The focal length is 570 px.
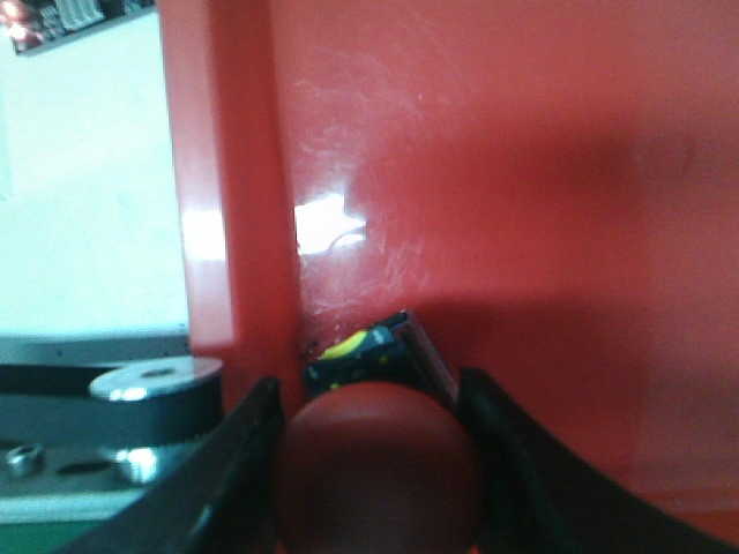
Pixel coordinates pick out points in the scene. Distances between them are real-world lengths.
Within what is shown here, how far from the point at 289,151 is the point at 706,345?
0.458 ft

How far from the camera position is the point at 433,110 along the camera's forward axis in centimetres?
17.4

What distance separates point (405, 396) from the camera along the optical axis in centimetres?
10.1

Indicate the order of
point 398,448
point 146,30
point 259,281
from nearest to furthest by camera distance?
point 398,448
point 259,281
point 146,30

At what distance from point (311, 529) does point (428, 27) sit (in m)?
0.14

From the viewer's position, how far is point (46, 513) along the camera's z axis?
0.12 metres

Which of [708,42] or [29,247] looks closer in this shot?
[708,42]

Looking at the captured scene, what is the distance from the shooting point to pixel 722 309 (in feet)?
0.56

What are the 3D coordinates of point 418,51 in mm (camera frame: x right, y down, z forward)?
(16, -64, 173)

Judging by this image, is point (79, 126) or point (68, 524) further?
point (79, 126)

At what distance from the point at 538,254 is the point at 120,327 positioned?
0.14 m

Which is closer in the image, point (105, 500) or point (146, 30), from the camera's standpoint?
point (105, 500)

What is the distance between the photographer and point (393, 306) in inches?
7.03

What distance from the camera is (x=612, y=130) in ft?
0.56

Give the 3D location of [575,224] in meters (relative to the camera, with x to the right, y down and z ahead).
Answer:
(0.063, -0.012, 0.173)

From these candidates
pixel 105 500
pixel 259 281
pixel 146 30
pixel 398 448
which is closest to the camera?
pixel 398 448

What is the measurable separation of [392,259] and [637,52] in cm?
9.4

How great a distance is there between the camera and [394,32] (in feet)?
0.57

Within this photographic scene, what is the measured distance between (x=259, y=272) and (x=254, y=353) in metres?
0.02

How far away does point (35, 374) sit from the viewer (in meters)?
0.14

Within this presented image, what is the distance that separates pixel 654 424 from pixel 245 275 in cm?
13.1

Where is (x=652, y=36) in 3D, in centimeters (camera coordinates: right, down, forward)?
(8.4, -6.7, 16.8)

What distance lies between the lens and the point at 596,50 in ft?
0.56
